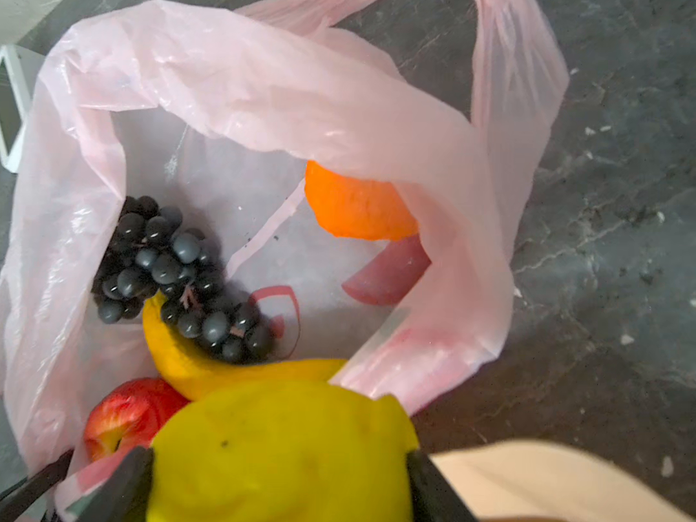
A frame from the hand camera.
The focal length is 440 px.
I need to know if the spot at pixel <618, 430> is closer than 10 cm to the camera.
Answer: no
I need to know if the spot at pixel <103, 326> is closer than 18 cm to the camera.
Answer: no
I need to know if the spot at pixel <648, 263> is closer than 14 cm to the camera.
Answer: no
